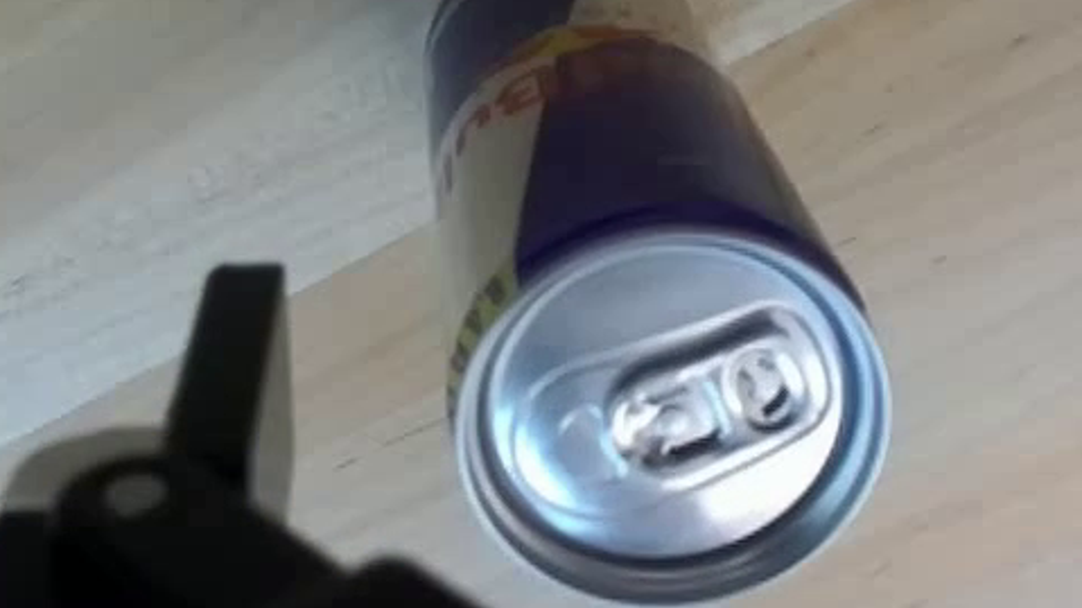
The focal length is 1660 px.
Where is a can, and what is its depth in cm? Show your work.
Location: (669, 403)
Opposite edges: (448, 279), (831, 253)
Apparent size = √((831 - 448)² + (279 - 253)²) = 384 px
Actual size ≈ 4.4 cm
Distance from the camera = focal length × actual size / apparent size = 1660 × 4.4 / 384 = 19.0 cm
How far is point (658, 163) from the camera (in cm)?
19.3
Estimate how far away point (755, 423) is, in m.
0.19
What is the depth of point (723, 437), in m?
0.19
